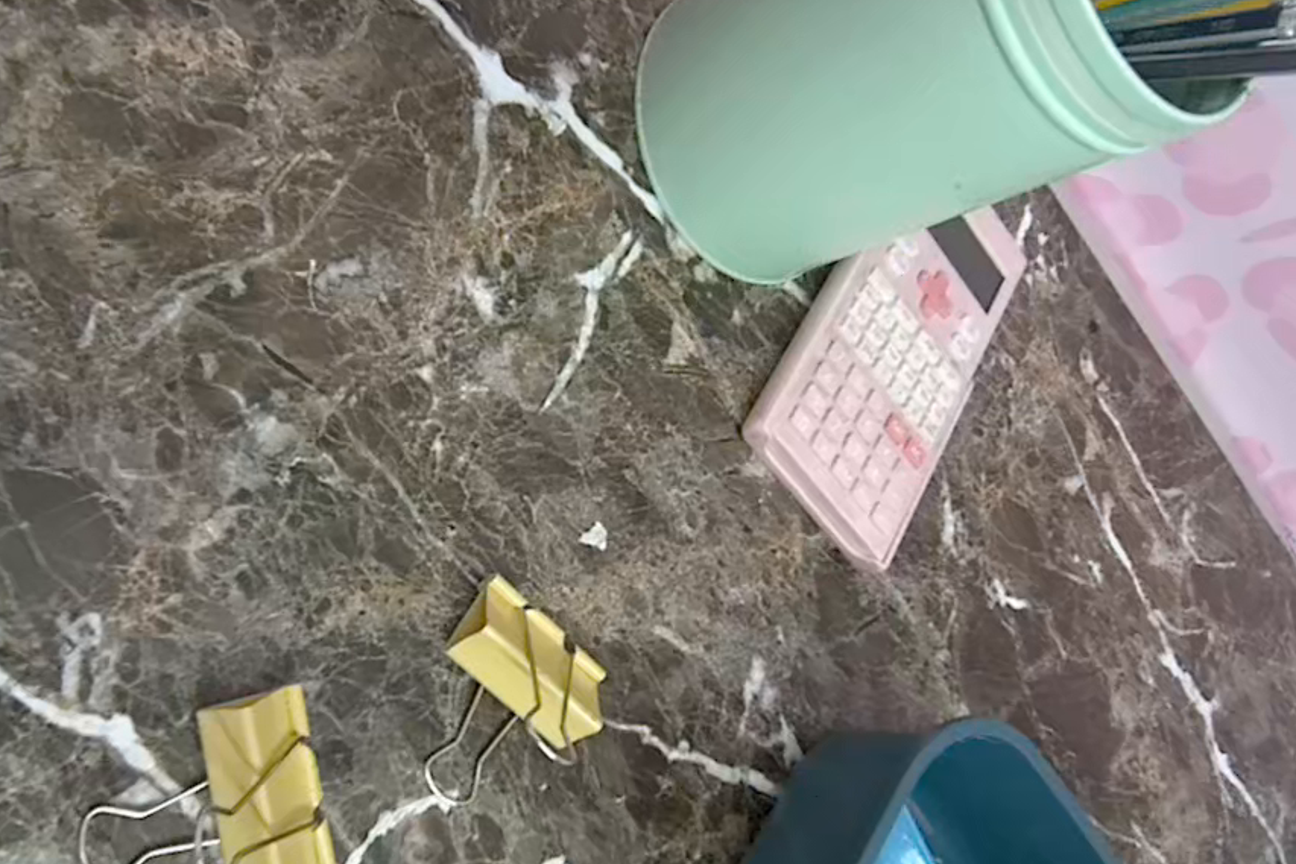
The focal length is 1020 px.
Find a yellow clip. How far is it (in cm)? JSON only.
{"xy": [512, 650], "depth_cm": 30.1}
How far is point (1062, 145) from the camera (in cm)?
27.3
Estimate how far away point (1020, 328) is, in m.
0.472
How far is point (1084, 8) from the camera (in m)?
0.237
